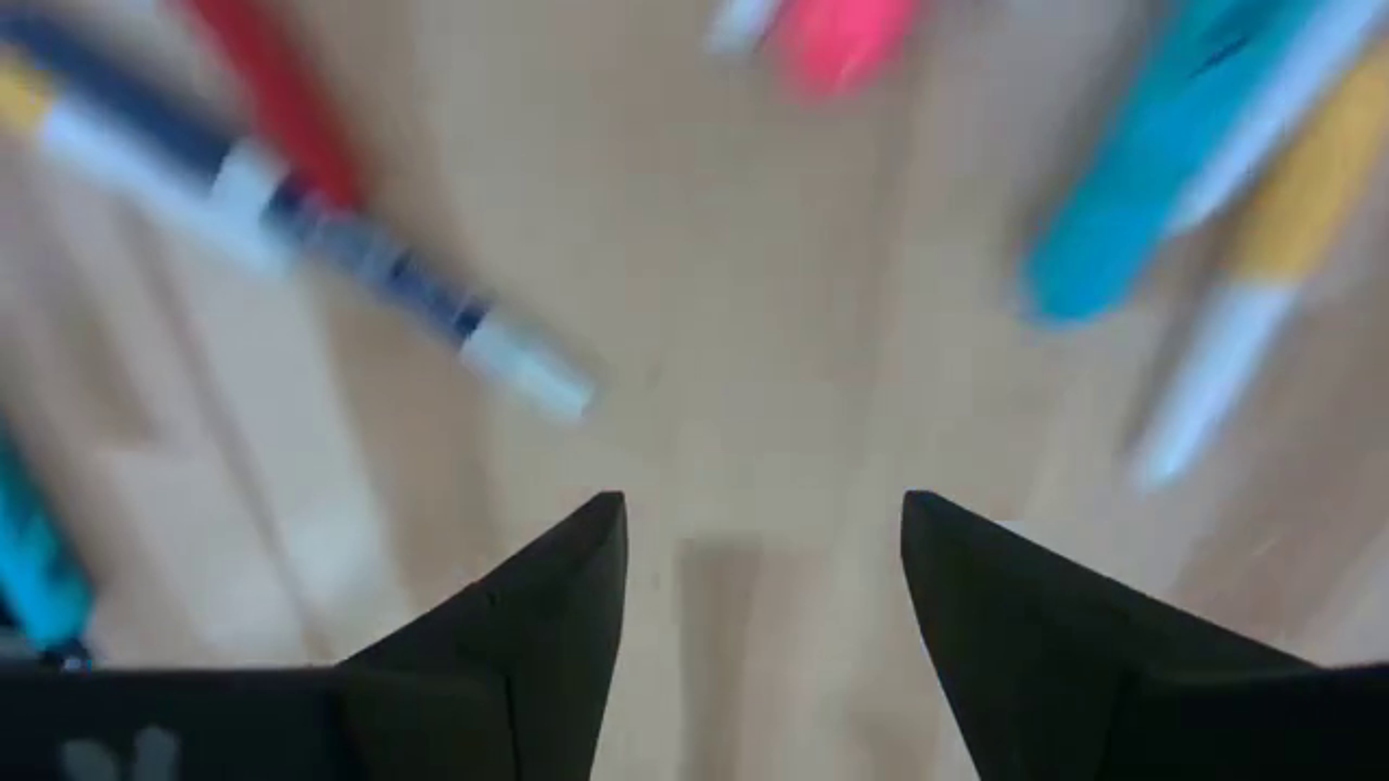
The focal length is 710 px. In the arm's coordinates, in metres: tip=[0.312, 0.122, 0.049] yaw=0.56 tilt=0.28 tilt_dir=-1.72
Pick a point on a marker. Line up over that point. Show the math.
Marker: pixel (1309, 194)
Spot straight below the gripper: (789, 340)
Gap right in the image ~ 0.089 m
Gap up in the image ~ 0.039 m
Image right, in the arm's axes = (cos(yaw), sin(yaw)) = (cos(0.56), sin(0.56)) = (0.847, 0.531)
Image up, in the arm's axes = (-sin(yaw), cos(yaw)) = (-0.531, 0.847)
Move = gap right * image right + gap up * image up = 0.089 * (0.847, 0.531) + 0.039 * (-0.531, 0.847) = (0.055, 0.080) m
Target = tip + move = (0.312, 0.122) + (0.055, 0.080) = (0.367, 0.202) m
Length of the move = sqrt(0.055**2 + 0.080**2) = 0.097 m
Lined up before moving (within 0.02 m)? 0.097 >= 0.02, so no
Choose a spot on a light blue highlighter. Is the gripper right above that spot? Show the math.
Light blue highlighter: pixel (1227, 35)
Spot straight below the gripper: (789, 340)
Gap right in the image ~ 0.063 m
Gap up in the image ~ 0.063 m
Image right, in the arm's axes = (cos(yaw), sin(yaw)) = (cos(0.56), sin(0.56)) = (0.847, 0.531)
Image up, in the arm's axes = (-sin(yaw), cos(yaw)) = (-0.531, 0.847)
Move = gap right * image right + gap up * image up = 0.063 * (0.847, 0.531) + 0.063 * (-0.531, 0.847) = (0.020, 0.087) m
Target = tip + move = (0.312, 0.122) + (0.020, 0.087) = (0.332, 0.209) m
Length of the move = sqrt(0.020**2 + 0.087**2) = 0.089 m
Lined up (within 0.02 m)? 0.089 >= 0.02, so no
